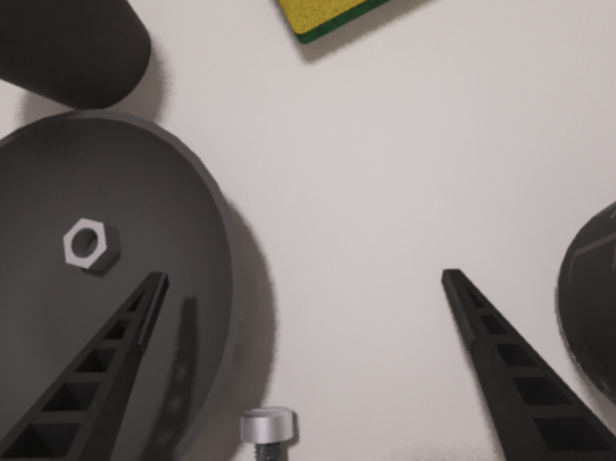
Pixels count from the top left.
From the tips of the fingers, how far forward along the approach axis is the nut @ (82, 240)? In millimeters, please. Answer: Roughly 29 mm
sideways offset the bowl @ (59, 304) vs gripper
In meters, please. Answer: Left by 0.088 m
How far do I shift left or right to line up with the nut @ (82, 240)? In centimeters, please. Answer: Left by 8.0 cm
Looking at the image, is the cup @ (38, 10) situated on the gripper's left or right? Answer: Left
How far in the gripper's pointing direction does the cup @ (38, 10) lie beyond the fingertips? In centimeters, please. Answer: Roughly 3.5 cm
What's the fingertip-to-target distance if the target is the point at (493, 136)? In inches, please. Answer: Roughly 3.0 in
